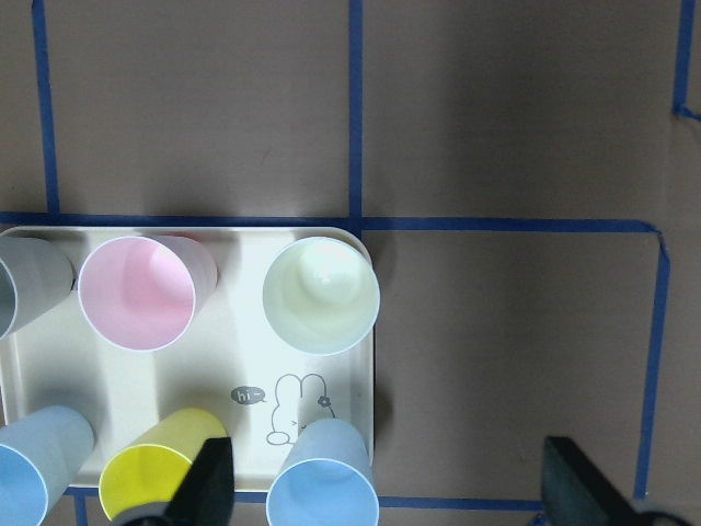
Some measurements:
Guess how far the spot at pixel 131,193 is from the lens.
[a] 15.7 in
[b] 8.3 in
[a] 15.7 in
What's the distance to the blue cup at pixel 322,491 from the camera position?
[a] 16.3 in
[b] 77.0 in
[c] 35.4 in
[a] 16.3 in
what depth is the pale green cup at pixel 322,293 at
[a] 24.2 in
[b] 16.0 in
[b] 16.0 in
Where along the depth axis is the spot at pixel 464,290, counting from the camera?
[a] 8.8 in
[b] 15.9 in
[b] 15.9 in
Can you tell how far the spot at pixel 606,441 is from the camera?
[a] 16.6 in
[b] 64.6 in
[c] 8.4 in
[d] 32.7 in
[a] 16.6 in
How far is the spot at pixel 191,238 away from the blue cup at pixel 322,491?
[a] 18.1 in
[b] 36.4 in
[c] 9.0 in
[c] 9.0 in
